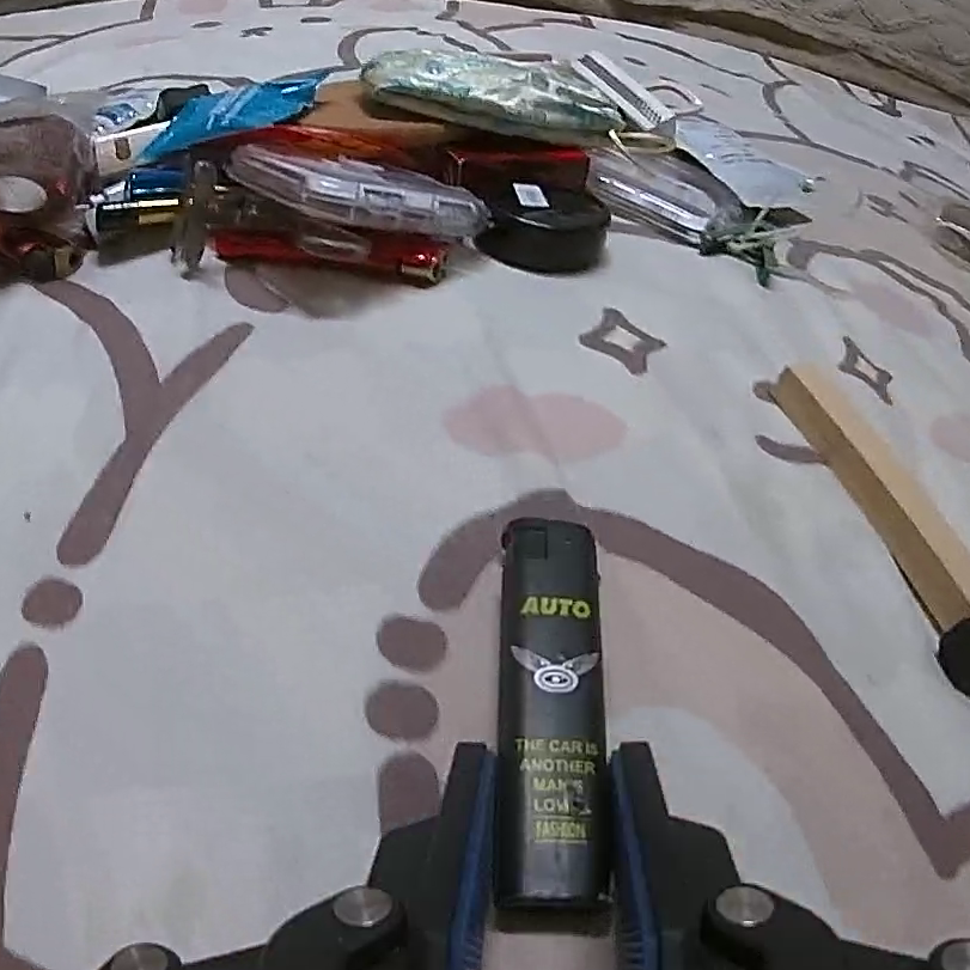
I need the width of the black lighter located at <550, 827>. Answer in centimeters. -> 1.8 cm
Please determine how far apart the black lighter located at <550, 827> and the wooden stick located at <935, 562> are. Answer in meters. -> 0.126 m
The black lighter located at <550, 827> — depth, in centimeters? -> 11.3 cm
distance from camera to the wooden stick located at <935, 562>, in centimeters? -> 17.4 cm
